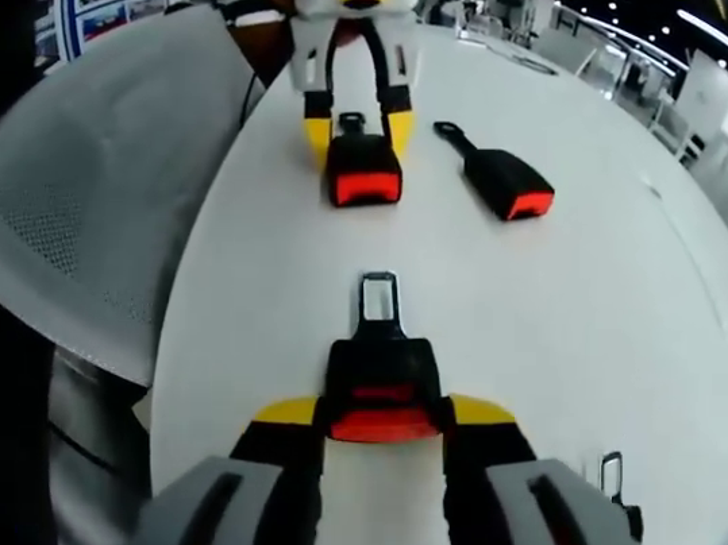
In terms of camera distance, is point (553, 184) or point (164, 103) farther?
point (553, 184)

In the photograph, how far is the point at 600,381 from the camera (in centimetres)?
12.8

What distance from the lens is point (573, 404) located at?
0.12 meters

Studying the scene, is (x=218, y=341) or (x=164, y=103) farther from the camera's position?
(x=164, y=103)

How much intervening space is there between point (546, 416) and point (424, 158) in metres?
0.23

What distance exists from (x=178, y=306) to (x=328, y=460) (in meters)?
0.13

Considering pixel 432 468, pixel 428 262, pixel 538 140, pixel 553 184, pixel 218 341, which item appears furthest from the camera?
pixel 538 140

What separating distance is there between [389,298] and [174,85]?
11.70 inches

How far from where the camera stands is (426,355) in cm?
12.1

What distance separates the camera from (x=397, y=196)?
0.20 m

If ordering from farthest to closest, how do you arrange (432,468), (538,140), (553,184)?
(538,140) > (553,184) > (432,468)

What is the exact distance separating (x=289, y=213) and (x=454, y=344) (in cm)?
14.4

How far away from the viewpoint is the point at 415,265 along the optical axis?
177 mm

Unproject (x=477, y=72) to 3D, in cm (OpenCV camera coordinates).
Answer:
(24.2, -43.7, 47.5)

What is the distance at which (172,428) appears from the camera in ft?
0.38

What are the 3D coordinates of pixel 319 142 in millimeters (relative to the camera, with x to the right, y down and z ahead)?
(-35, -101, 204)

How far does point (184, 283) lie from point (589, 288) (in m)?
0.29

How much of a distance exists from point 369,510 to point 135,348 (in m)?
0.17

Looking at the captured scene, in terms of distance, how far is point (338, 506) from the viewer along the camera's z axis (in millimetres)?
100

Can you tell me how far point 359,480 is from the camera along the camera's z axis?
0.355 ft

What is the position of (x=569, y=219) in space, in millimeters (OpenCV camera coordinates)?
(186, -49, 209)

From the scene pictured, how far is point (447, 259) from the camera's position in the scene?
180 mm
